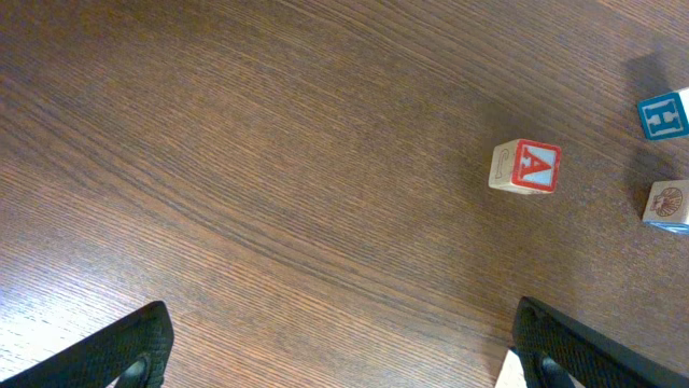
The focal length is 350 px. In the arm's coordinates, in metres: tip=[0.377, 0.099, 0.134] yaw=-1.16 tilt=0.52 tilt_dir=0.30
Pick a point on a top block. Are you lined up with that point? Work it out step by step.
Top block: at (661, 109)
Where the gripper would land: (331, 256)
Offset right in the picture ≈ 0.229 m
Offset up in the picture ≈ 0.103 m
Picture right, in the arm's axes = (cos(yaw), sin(yaw)) = (cos(-1.16), sin(-1.16)) = (0.399, -0.917)
Picture up, in the arm's axes = (-sin(yaw), cos(yaw)) = (0.917, 0.399)
Move = offset right · picture right + offset up · picture up = 0.229 · (0.399, -0.917) + 0.103 · (0.917, 0.399) = (0.186, -0.169) m
New position = tip + move = (0.377, 0.099) + (0.186, -0.169) = (0.563, -0.070) m
Length of the move = √(0.186² + (-0.169)²) = 0.251 m
Lined up (within 0.02 m)? 0.251 ≥ 0.02, so no
